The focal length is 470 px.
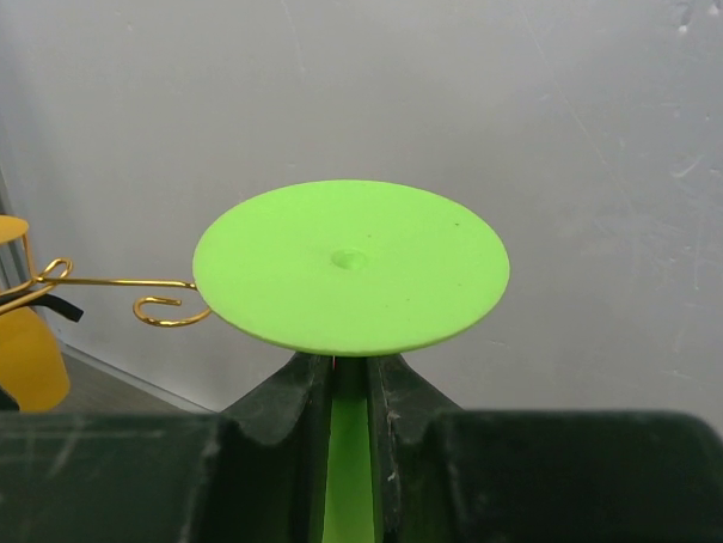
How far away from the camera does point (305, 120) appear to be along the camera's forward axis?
0.396 meters

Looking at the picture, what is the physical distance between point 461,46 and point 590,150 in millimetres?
111

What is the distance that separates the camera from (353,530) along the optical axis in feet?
0.399

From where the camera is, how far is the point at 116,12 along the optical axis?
17.32 inches

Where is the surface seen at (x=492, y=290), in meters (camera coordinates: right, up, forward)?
(0.028, -0.004, 0.102)

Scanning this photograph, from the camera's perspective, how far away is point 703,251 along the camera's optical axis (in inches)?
11.95

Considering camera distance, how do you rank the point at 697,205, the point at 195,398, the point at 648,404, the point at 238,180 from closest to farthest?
the point at 697,205 < the point at 648,404 < the point at 238,180 < the point at 195,398

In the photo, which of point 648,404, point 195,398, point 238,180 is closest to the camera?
point 648,404

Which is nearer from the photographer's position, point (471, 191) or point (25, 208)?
point (471, 191)

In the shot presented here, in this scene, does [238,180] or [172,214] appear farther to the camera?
[172,214]

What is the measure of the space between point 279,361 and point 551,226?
0.322 metres

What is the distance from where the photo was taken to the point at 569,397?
15.07 inches

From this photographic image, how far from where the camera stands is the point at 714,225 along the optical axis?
0.970 ft

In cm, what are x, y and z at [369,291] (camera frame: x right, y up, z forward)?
(0.2, -0.4, 10.1)

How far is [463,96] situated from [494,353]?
20.8cm

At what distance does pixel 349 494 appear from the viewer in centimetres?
11.7

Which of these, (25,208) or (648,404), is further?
(25,208)

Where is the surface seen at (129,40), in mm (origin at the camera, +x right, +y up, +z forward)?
(-221, 220, 445)

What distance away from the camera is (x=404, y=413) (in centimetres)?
8.0

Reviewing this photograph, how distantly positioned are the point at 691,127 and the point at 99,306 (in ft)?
2.224

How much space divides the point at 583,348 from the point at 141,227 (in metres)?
0.475

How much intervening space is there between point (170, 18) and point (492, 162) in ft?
1.022

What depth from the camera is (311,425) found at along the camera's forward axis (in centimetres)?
8.1
